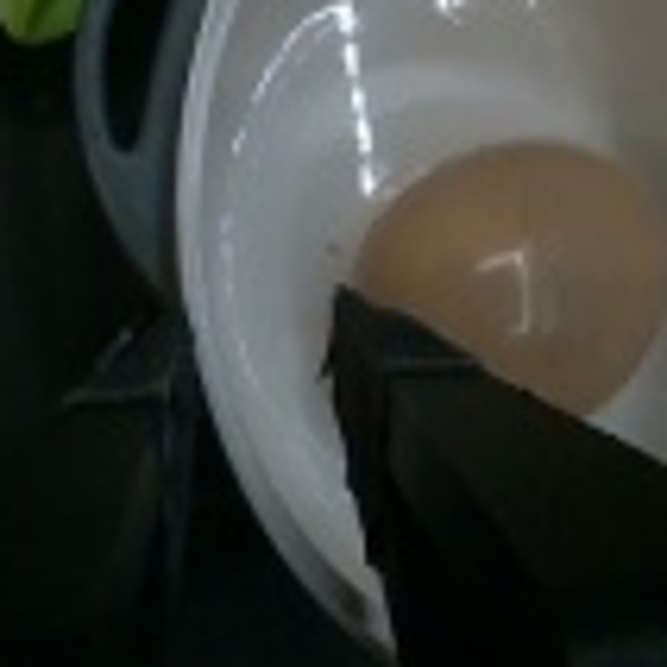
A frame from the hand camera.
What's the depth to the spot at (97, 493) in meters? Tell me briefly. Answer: Approximately 0.093 meters.
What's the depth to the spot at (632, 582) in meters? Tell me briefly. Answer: Approximately 0.081 meters.
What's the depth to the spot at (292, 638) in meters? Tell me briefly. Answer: Approximately 0.203 meters.
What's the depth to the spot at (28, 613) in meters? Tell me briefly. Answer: Approximately 0.076 meters.
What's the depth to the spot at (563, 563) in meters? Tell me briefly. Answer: Approximately 0.083 meters.
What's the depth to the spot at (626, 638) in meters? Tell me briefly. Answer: Approximately 0.077 meters.
